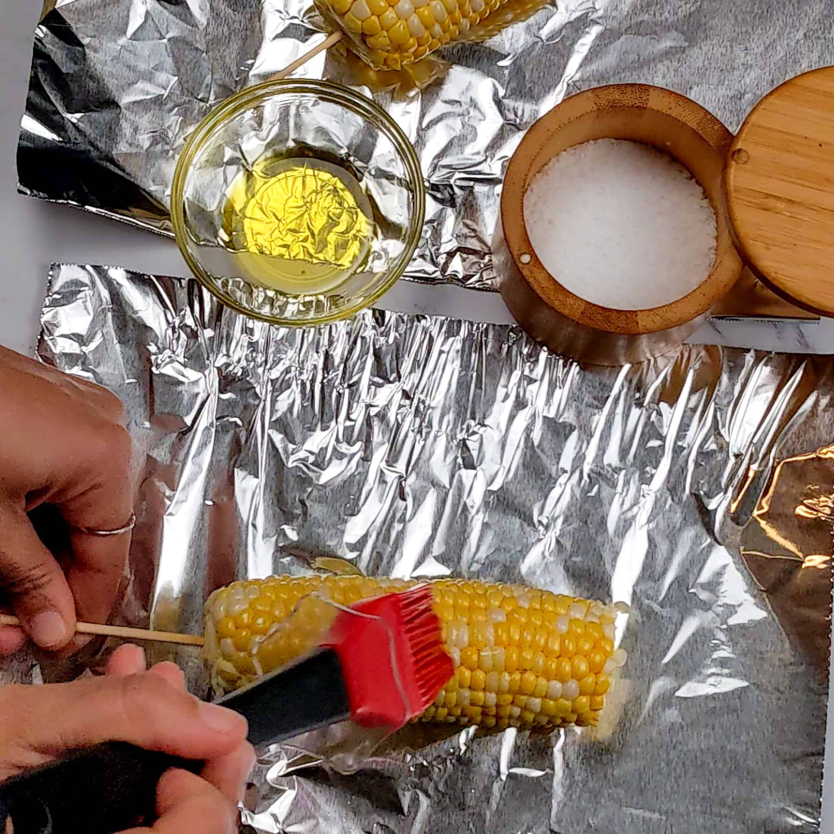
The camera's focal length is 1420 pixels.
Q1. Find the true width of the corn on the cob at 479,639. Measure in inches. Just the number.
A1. 2.0

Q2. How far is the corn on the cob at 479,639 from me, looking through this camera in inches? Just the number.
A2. 19.9

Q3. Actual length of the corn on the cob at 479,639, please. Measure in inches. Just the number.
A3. 5.9

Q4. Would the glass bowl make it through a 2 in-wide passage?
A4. no

